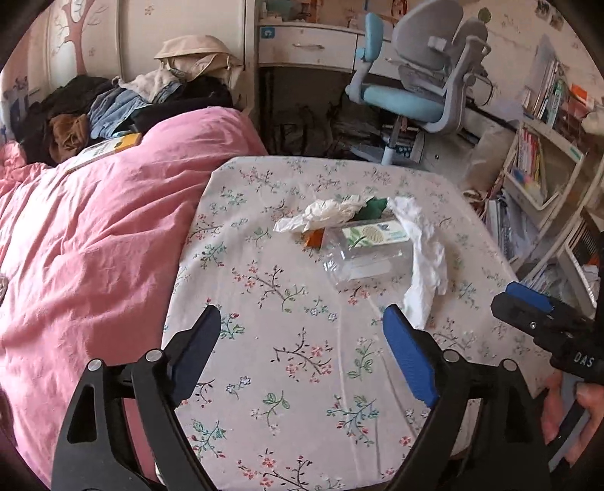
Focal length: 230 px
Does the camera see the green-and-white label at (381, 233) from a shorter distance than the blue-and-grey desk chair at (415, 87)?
yes

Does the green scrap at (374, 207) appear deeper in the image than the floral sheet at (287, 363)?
yes

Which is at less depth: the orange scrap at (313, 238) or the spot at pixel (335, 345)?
The spot at pixel (335, 345) is the nearer one.

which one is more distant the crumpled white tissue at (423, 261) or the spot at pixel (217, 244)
Farther: the spot at pixel (217, 244)

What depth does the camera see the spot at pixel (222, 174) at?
Maybe 14.1 inches.

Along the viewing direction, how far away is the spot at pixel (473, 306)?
Around 9.1 inches.

